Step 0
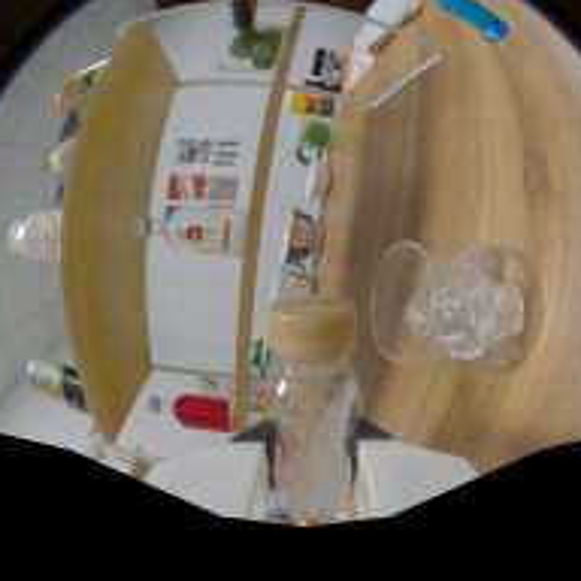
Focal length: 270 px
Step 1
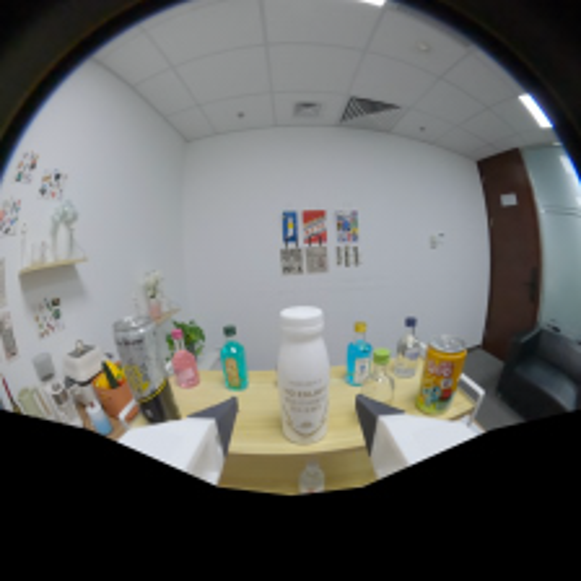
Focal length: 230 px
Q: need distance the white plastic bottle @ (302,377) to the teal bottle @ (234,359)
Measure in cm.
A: 15
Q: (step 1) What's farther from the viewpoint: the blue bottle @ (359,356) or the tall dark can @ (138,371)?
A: blue bottle
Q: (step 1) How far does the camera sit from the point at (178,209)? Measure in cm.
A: 181
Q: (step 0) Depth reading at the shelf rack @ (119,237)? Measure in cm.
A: 26
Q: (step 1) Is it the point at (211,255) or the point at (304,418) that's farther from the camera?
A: point at (211,255)
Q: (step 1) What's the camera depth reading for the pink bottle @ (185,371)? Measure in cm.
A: 32
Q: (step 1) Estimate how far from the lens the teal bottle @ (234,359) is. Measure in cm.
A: 32
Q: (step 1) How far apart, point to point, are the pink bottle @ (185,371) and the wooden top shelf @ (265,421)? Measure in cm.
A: 16
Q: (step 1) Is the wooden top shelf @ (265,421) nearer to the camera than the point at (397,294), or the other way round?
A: wooden top shelf @ (265,421)
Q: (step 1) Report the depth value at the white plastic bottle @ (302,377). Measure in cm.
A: 19
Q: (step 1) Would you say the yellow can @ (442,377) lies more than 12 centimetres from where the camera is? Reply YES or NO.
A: YES
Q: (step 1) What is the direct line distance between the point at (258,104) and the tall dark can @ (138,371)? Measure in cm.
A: 203
